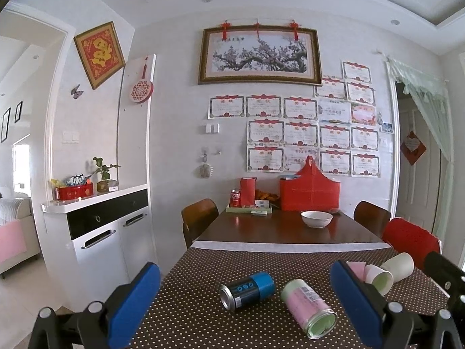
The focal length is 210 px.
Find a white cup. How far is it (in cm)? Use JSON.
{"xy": [381, 279], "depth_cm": 44.0}
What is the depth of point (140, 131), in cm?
155.8
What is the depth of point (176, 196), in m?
1.671
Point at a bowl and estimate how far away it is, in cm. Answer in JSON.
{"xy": [316, 220], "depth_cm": 99.6}
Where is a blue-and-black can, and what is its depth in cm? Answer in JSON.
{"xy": [247, 291], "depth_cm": 42.1}
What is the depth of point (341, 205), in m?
1.556
